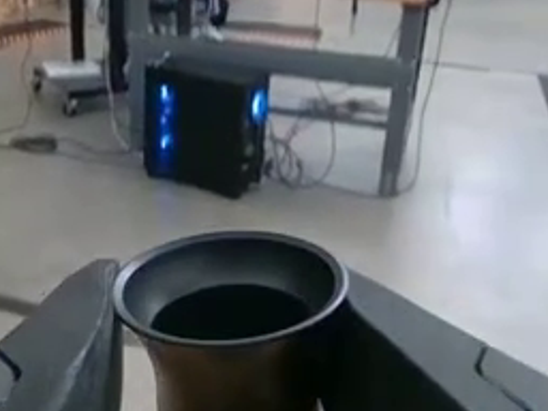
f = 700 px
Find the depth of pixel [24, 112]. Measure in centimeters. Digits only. 348.0
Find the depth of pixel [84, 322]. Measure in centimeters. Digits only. 8.0
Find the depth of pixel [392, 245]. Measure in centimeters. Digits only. 257.9
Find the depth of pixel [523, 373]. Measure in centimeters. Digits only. 7.4
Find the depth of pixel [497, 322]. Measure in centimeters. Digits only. 222.5
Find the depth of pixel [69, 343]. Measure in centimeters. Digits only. 7.4
